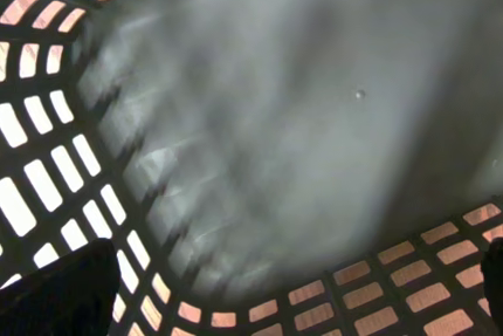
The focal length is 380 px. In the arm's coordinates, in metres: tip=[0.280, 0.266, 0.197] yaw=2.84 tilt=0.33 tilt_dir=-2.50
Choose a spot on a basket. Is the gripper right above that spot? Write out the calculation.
Basket: at (28, 190)
Where the gripper would land: (247, 125)
Offset right in the image ≈ -0.108 m
Offset up in the image ≈ -0.013 m
Image right, in the arm's axes = (cos(yaw), sin(yaw)) = (cos(2.84), sin(2.84)) = (-0.955, 0.297)
Image up, in the arm's axes = (-sin(yaw), cos(yaw)) = (-0.297, -0.955)
Move = offset right · image right + offset up · image up = -0.108 · (-0.955, 0.297) + (-0.013) · (-0.297, -0.955) = (0.107, -0.020) m
Target = tip + move = (0.280, 0.266) + (0.107, -0.020) = (0.387, 0.246) m
Distance to move = √(0.107² + (-0.020)²) = 0.109 m
Lined up (within 0.02 m)? 0.109 ≥ 0.02, so no
